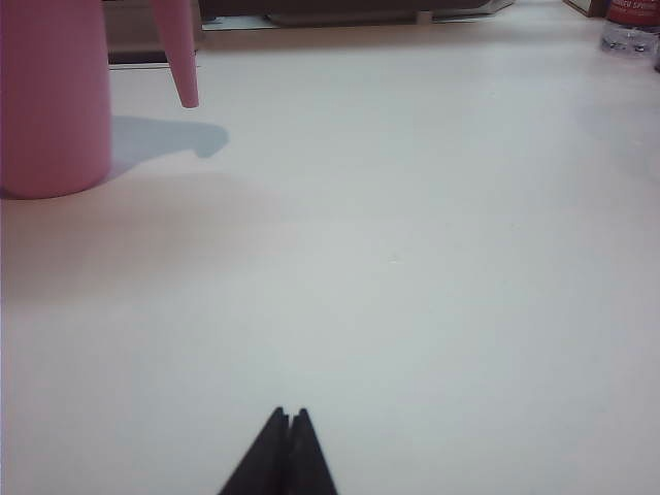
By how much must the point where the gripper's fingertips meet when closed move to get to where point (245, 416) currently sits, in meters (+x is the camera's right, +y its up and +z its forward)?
(-0.034, -0.043, 0.127)

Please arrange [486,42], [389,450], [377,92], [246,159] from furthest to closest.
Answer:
1. [486,42]
2. [377,92]
3. [246,159]
4. [389,450]

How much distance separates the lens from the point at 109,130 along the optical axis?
0.376 meters

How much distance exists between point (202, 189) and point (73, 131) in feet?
0.321

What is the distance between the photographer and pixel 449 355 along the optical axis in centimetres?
24.7

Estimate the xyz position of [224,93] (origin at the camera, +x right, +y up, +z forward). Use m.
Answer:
(-0.126, 0.173, 0.532)

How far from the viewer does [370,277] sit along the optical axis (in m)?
0.294

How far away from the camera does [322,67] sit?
59.3cm

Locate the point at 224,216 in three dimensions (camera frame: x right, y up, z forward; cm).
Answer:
(-8.3, 2.2, 34.8)

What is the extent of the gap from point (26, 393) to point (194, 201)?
0.174 m

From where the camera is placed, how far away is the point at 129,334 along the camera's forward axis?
262 millimetres

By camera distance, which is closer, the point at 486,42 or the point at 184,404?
the point at 184,404

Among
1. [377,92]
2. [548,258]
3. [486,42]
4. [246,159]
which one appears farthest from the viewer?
[486,42]

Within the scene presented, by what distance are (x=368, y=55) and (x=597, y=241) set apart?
418mm

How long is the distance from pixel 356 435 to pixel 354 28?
659 millimetres

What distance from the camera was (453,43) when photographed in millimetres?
654

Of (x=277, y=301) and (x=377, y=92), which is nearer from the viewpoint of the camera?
(x=277, y=301)

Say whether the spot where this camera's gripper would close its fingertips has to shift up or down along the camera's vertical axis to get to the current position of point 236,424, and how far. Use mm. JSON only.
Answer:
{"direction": "down", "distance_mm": 46}

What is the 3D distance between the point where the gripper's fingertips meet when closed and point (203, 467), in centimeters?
13.2

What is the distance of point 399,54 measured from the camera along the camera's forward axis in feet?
2.055

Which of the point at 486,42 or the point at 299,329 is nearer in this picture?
the point at 299,329

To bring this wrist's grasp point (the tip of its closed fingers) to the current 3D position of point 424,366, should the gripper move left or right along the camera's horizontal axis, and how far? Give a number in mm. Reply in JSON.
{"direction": "right", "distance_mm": 55}

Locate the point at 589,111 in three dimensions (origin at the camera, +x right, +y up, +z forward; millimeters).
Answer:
(257, 136, 478)

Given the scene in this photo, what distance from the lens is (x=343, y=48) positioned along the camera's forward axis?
64.6cm

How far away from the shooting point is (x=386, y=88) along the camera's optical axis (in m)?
0.534

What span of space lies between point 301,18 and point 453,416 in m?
0.668

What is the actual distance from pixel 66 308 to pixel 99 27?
18.9 centimetres
